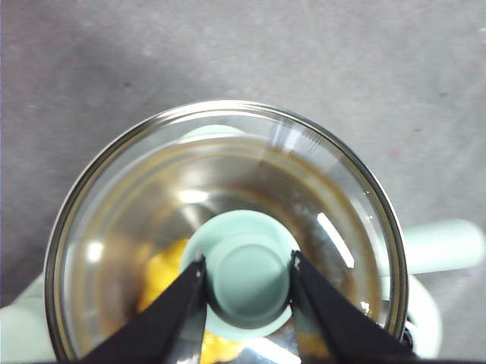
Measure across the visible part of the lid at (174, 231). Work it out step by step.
Actual size ≈ 15.2 cm
Edge pixels: (52, 231), (399, 231)
Size in pixels = 399 − 52 = 347 px
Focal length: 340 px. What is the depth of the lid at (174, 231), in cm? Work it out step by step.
Depth = focal length × actual size ÷ size in pixels = 340 × 15.2 ÷ 347 = 14.9 cm
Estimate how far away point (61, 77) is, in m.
0.324
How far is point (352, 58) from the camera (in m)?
0.366
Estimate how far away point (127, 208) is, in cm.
15.8
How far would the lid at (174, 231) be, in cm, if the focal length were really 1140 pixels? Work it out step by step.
Depth = focal length × actual size ÷ size in pixels = 1140 × 15.2 ÷ 347 = 49.9 cm
